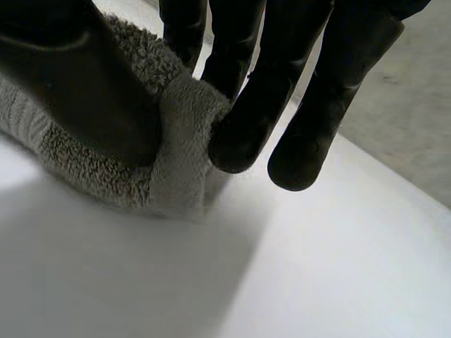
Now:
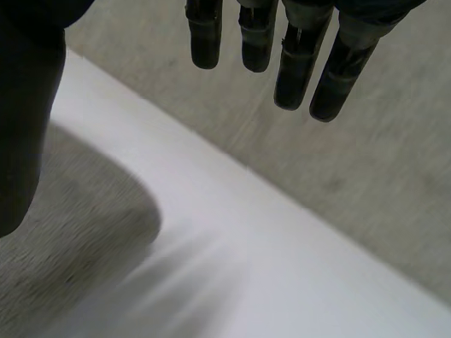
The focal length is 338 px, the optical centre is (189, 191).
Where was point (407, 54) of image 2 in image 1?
out of view
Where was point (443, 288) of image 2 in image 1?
[369, 137]
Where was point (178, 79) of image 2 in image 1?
out of view
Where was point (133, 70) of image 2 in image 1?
out of view
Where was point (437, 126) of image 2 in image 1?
out of view
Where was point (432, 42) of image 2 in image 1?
out of view
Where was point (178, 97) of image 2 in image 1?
out of view
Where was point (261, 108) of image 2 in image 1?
out of view
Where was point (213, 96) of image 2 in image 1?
out of view
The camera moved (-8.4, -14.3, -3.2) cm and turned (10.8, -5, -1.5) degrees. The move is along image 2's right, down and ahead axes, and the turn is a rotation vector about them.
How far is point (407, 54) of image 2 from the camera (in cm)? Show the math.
In image 1: out of view, so can't triangulate
Depth by eye ≈ 53.1 cm
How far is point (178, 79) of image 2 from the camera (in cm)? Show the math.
In image 1: out of view, so can't triangulate
Depth by eye ≈ 72.5 cm
